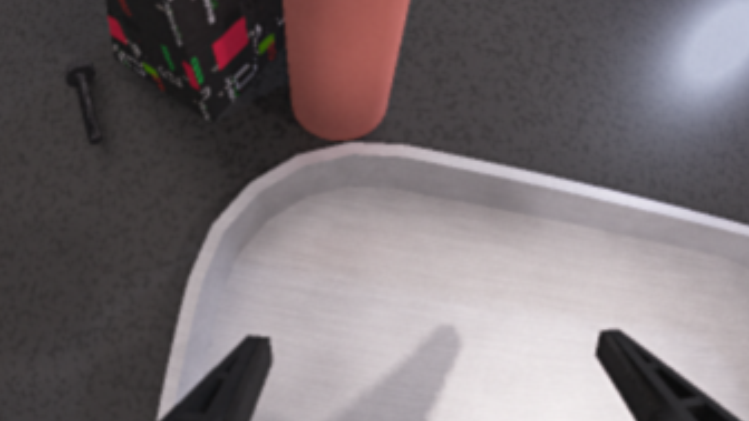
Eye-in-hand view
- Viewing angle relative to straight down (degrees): 21
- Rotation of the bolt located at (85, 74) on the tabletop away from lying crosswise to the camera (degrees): 62
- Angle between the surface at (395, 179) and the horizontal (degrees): 88
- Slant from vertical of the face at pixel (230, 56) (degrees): 0
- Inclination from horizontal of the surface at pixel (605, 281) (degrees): 0
